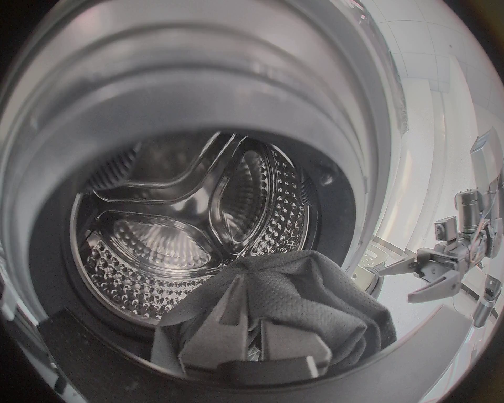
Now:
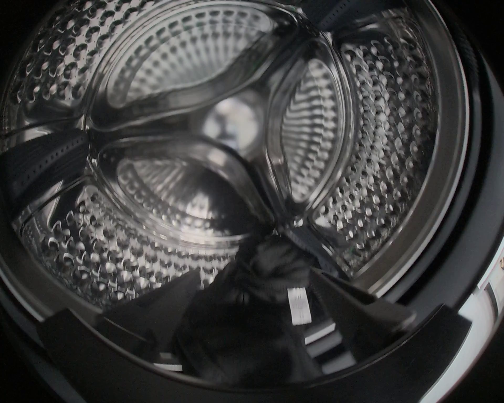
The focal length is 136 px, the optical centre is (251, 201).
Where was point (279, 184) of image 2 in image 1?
[220, 235]
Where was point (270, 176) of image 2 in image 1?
[214, 231]
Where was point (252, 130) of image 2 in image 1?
[201, 208]
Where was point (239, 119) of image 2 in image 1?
[194, 202]
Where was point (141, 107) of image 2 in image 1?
[131, 189]
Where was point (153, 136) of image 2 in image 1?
[140, 208]
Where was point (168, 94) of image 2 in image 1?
[150, 184]
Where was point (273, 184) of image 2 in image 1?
[217, 235]
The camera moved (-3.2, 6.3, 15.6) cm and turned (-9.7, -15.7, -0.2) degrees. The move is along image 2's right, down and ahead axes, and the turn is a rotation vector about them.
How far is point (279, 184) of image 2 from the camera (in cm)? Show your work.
In image 1: (220, 235)
Lens distortion: small
Corrected for the turn = (220, 235) rotated by (9.7, 15.7, 0.2) degrees = (258, 211)
Disparity in y = 211 − 184 = 27 px
Pixels from centre = 211 − 201 = 10 px
Depth = (focal length × move down − pixels from centre × move ahead) ÷ disparity = (136 × 6.3 − 10 × 15.6) ÷ 27 = (856.8 − 156) ÷ 27 = 700.8 ÷ 27 = 26.0 cm
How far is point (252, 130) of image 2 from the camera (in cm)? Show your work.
In image 1: (201, 208)
Lens distortion: too large to triangulate
Estimated depth ≈ 18.3 cm
